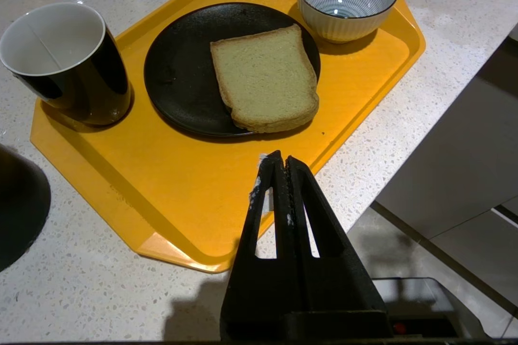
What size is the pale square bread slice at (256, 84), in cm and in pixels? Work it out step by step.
True span ≈ 10.2 cm
Edge pixels: (220, 92), (314, 72)
Apparent span = √((314 − 220)² + (92 − 72)²) = 96 px
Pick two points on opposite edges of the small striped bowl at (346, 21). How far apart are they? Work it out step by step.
True span ≈ 8.6 cm
Edge pixels: (305, 21), (383, 21)
Apparent span = 383 − 305 = 78 px
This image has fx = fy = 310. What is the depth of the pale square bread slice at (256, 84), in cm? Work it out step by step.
Distance = focal length × true span / apparent span = 310 × 10.2 / 96 = 32.9 cm
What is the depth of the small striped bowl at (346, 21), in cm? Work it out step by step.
Distance = focal length × true span / apparent span = 310 × 8.6 / 78 = 34.2 cm
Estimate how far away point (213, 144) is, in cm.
33.4
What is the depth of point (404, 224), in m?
1.102
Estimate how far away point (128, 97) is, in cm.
33.7
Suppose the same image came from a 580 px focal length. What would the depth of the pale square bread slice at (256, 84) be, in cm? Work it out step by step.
Distance = focal length × true span / apparent span = 580 × 10.2 / 96 = 61.6 cm
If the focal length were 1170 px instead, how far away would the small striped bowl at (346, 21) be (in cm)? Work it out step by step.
Distance = focal length × true span / apparent span = 1170 × 8.6 / 78 = 129.0 cm
